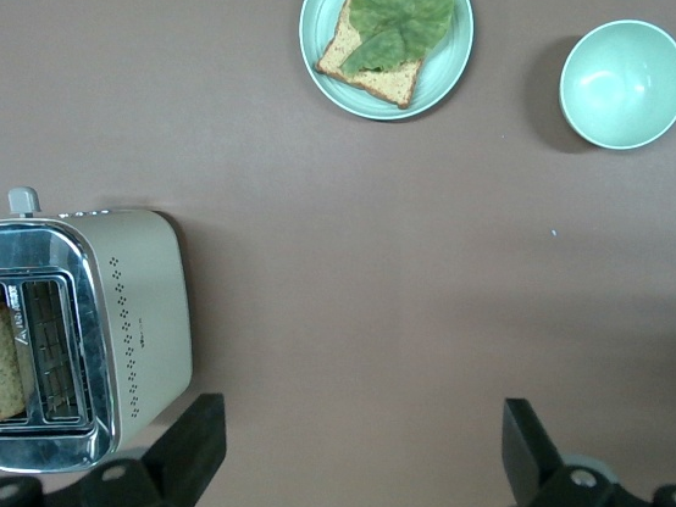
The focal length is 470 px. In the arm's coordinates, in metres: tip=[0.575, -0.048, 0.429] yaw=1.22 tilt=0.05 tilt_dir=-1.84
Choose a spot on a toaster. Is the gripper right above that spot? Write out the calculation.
Toaster: at (98, 332)
Where the gripper would land: (403, 263)
Gap right in the picture: about -0.283 m
Gap up in the picture: about -0.041 m
Picture right, in the arm's axes = (cos(yaw), sin(yaw)) = (cos(1.22), sin(1.22)) = (0.344, 0.939)
Picture up, in the arm's axes = (-sin(yaw), cos(yaw)) = (-0.939, 0.344)
Move = gap right * picture right + gap up * picture up = -0.283 * (0.344, 0.939) + (-0.041) * (-0.939, 0.344) = (-0.059, -0.280) m
Target = tip + move = (0.575, -0.048) + (-0.059, -0.280) = (0.516, -0.328) m
Length of the move = sqrt((-0.059)^2 + (-0.280)^2) = 0.286 m
Lined up (within 0.02 m)? 0.286 >= 0.02, so no
